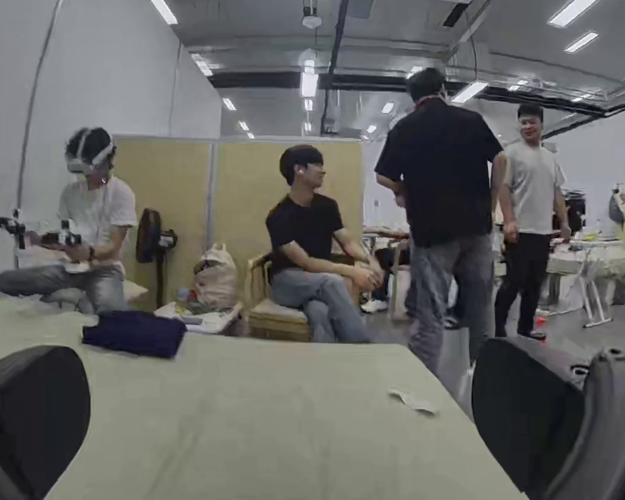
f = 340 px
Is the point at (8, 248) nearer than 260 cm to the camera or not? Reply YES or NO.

YES

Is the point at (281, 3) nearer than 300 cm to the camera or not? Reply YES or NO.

NO

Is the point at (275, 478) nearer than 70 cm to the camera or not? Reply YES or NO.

YES

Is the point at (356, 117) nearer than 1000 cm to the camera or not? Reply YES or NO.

YES

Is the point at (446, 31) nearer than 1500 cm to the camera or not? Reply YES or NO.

YES

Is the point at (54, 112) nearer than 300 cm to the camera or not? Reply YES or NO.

YES

